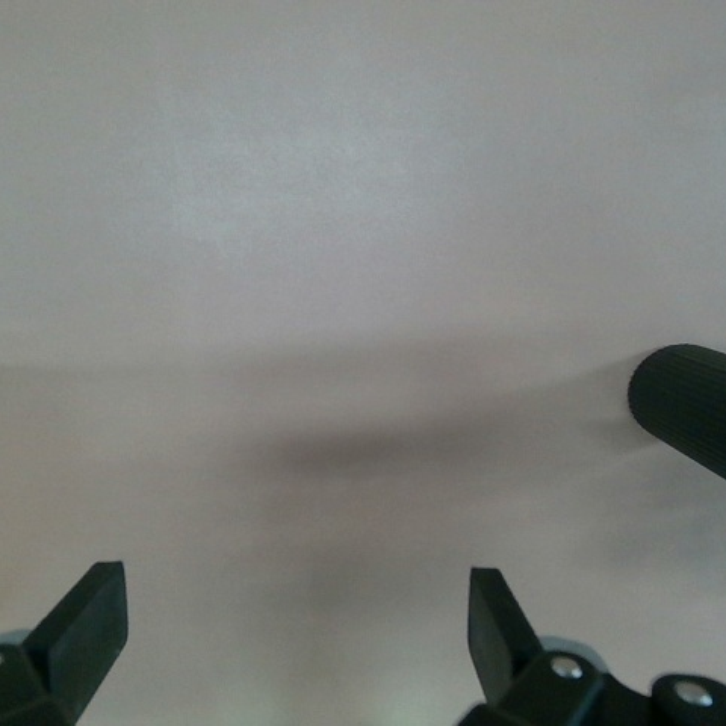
do i go right to grab the black vase @ (702, 400)?
A: Yes B: No
A
how far do I still have to push forward to be even with the black vase @ (702, 400)
A: 17.5 centimeters B: 28.4 centimeters
B
